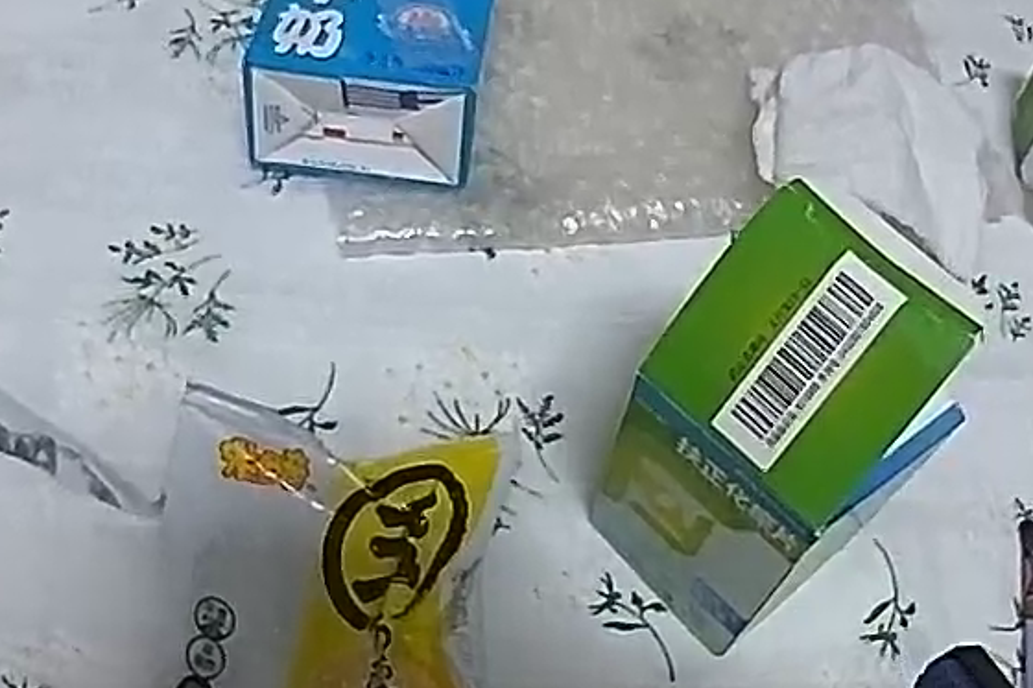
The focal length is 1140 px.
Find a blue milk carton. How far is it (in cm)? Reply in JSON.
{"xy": [377, 41], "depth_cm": 30.2}
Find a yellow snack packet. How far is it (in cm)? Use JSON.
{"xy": [377, 631], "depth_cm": 25.1}
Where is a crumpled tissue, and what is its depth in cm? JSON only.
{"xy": [866, 124], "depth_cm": 32.4}
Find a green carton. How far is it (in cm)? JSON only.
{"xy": [783, 410], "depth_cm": 20.3}
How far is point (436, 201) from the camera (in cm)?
33.0
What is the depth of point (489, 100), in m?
0.357
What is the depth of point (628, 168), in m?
0.344
